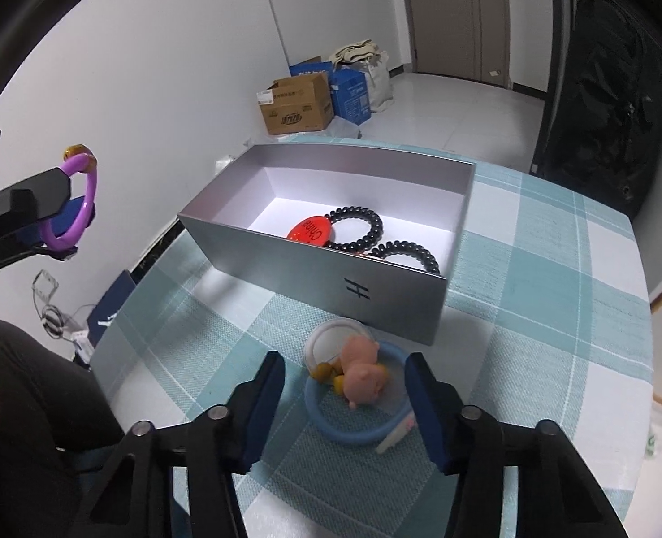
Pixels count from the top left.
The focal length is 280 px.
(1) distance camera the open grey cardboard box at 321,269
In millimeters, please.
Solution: Roughly 137 mm from the viewpoint.
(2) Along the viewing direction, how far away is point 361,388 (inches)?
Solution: About 4.7 in.
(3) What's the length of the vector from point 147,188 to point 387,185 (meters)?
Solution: Around 0.983 m.
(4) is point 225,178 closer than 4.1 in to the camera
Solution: no
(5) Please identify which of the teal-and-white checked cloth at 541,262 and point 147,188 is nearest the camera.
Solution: The nearer one is the teal-and-white checked cloth at 541,262.
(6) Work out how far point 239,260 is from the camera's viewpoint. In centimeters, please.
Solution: 18.0 cm from the camera.
